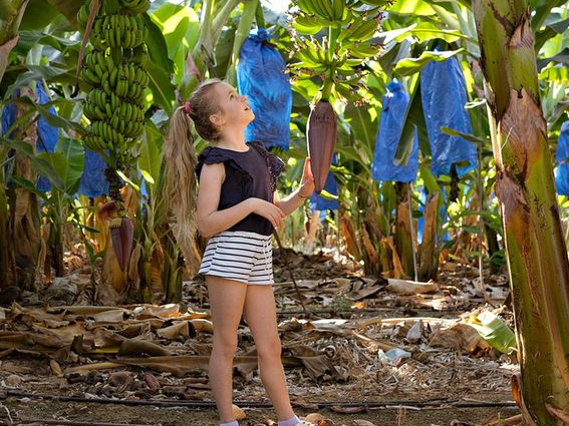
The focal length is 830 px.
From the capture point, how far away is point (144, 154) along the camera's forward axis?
5.83 metres

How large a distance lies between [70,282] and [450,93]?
3283mm

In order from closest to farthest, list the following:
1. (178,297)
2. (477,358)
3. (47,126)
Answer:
1. (477,358)
2. (178,297)
3. (47,126)

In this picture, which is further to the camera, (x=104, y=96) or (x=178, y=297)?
(x=178, y=297)

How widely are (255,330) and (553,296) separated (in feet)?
3.11

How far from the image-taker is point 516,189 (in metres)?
2.36

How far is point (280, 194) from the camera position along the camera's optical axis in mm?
14054

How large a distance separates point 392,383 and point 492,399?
0.50 m

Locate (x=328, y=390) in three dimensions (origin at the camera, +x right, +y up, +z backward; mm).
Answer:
(192, -778, -3669)

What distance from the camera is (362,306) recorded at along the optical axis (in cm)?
648

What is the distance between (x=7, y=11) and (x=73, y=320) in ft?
6.17

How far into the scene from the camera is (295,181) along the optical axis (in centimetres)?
1125

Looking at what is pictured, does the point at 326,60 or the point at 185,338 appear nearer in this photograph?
the point at 326,60

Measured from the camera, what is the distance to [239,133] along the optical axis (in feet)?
9.08

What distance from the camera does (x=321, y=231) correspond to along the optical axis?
615 inches

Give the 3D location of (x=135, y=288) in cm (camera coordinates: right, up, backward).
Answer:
(-99, -50, -551)

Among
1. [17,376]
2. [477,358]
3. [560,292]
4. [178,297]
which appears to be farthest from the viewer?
[178,297]

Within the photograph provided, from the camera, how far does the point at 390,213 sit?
29.2 feet

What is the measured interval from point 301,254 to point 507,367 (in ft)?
25.8

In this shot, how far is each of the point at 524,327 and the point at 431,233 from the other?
5696 mm

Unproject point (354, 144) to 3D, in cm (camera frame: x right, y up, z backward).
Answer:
(74, 72, -873)

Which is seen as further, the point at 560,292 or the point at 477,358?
the point at 477,358

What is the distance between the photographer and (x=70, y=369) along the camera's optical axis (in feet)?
12.1
